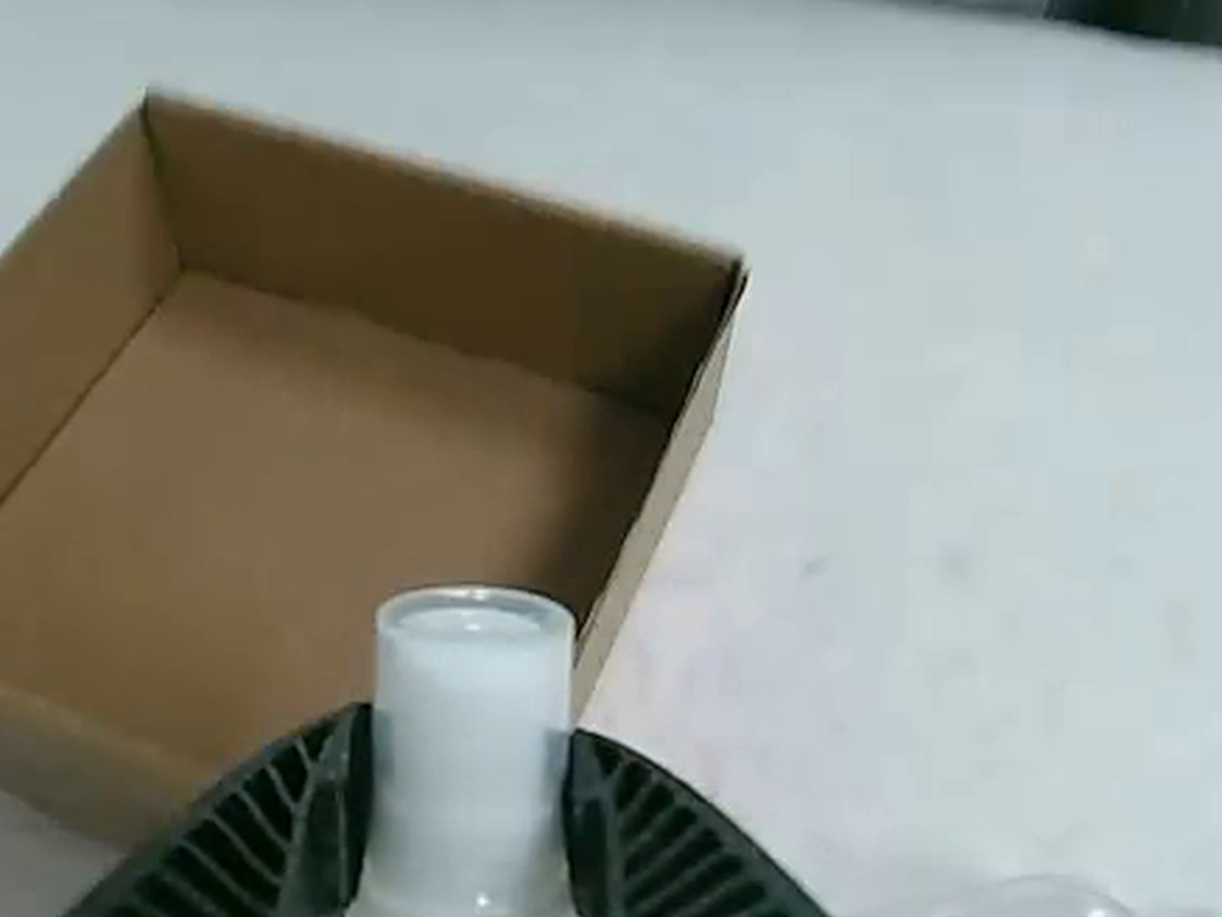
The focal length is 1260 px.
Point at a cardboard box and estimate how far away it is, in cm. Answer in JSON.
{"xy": [281, 378], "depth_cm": 35.8}
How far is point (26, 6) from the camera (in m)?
0.48
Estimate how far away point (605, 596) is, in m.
0.27
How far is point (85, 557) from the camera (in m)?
0.32
